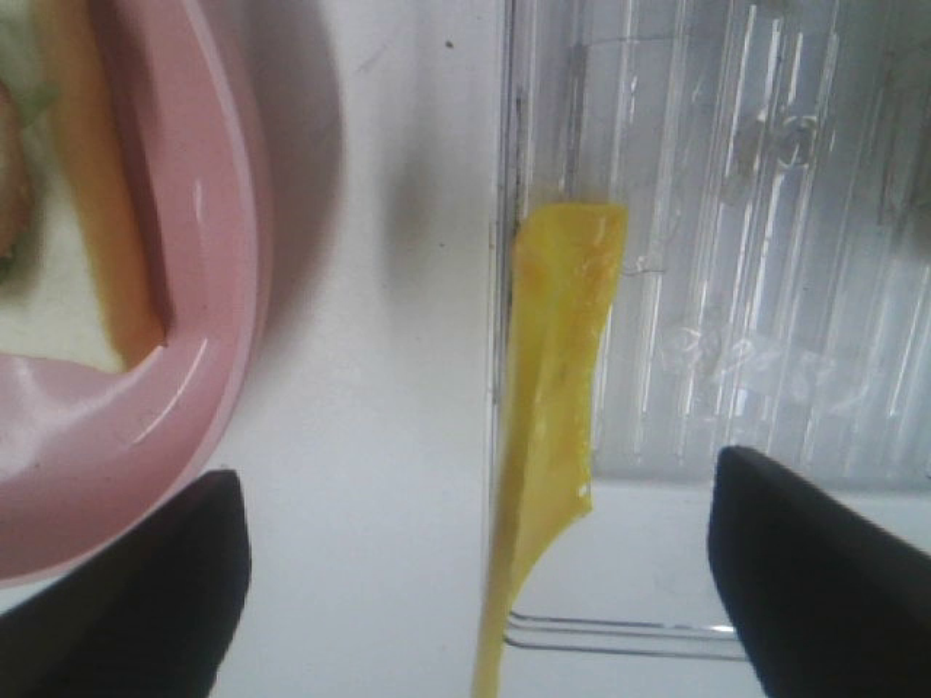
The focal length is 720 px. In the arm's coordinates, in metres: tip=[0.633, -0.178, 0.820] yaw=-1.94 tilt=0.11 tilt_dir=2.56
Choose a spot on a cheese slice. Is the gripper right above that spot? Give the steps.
Cheese slice: pixel (570, 243)
Where the gripper would land: (466, 309)
Offset right in the picture: about 0.024 m
Offset up in the picture: about 0.022 m
Picture right, in the arm's axes = (cos(yaw), sin(yaw)) = (cos(-1.94), sin(-1.94)) = (-0.361, -0.933)
Picture up, in the arm's axes = (-sin(yaw), cos(yaw)) = (0.933, -0.361)
Move = offset right * picture right + offset up * picture up = 0.024 * (-0.361, -0.933) + 0.022 * (0.933, -0.361) = (0.012, -0.030) m
New position = tip + move = (0.633, -0.178) + (0.012, -0.030) = (0.645, -0.208) m
Distance to move = sqrt(0.012^2 + (-0.030)^2) = 0.032 m
Lined up (within 0.02 m)? 0.032 >= 0.02, so no
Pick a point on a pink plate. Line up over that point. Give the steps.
Pink plate: pixel (98, 447)
Where the gripper would land: (466, 309)
Offset right in the picture: about -0.098 m
Offset up in the picture: about -0.039 m
Picture right, in the arm's axes = (cos(yaw), sin(yaw)) = (cos(-1.94), sin(-1.94)) = (-0.361, -0.933)
Picture up, in the arm's axes = (-sin(yaw), cos(yaw)) = (0.933, -0.361)
Move = offset right * picture right + offset up * picture up = -0.098 * (-0.361, -0.933) + (-0.039) * (0.933, -0.361) = (-0.001, 0.106) m
New position = tip + move = (0.633, -0.178) + (-0.001, 0.106) = (0.632, -0.072) m
Distance to move = sqrt((-0.001)^2 + 0.106^2) = 0.106 m
Lined up to begin with (within 0.02 m)? 0.106 >= 0.02, so no
